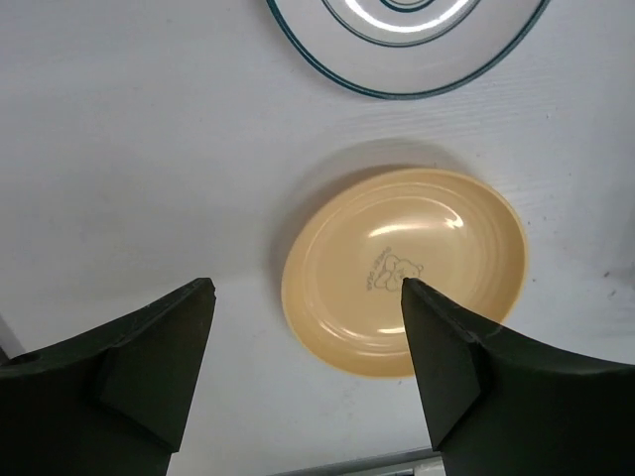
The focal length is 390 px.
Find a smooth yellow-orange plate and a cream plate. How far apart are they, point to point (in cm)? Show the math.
Smooth yellow-orange plate: pixel (433, 225), depth ≈ 30.5 cm
Cream plate: pixel (384, 49), depth ≈ 24.1 cm
Difference in the image plane ≈ 11.8 cm
Depth difference = 30.5 - 24.1 = 6.4 cm
Total distance = √(difference in the image plane² + depth difference²) = √(11.8² + 6.4²) = 13.4 cm
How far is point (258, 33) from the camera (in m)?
0.236
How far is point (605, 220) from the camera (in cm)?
32.5
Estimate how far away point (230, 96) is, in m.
0.253
